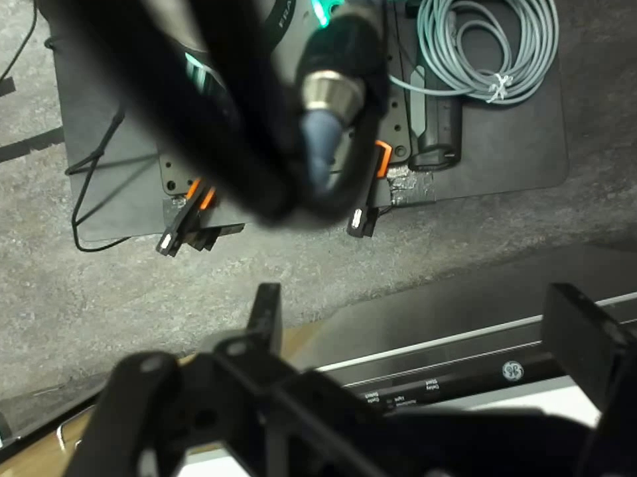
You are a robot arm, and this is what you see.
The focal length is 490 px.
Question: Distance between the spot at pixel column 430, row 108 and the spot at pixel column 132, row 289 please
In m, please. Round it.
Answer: 1.29 m

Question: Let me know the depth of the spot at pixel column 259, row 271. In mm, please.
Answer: 1442 mm

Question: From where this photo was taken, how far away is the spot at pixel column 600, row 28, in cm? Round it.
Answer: 119 cm

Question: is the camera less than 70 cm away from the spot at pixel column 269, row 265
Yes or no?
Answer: no

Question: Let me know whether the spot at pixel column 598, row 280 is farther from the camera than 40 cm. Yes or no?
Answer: yes

